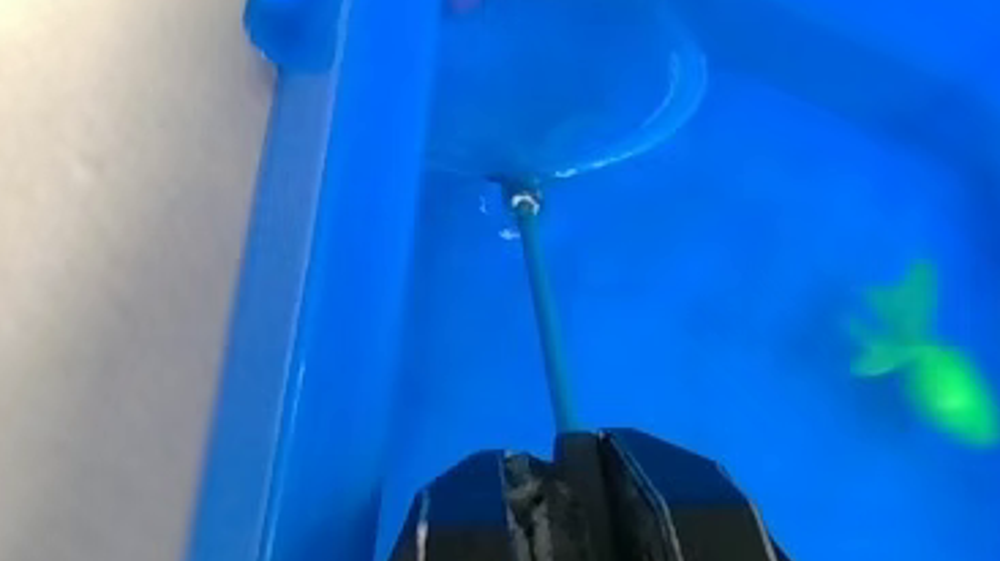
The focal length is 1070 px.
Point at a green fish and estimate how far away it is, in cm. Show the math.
Location: (946, 388)
Edges: (879, 289), (947, 432)
Span in pixels = sqrt((947 - 879)**2 + (432 - 289)**2) = 158 px
True span ~ 3.4 cm
Distance = focal length * true span / span in pixels = 1070 * 3.4 / 158 = 23.0 cm
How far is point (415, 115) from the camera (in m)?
0.122
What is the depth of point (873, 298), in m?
0.232
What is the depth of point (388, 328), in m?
0.108
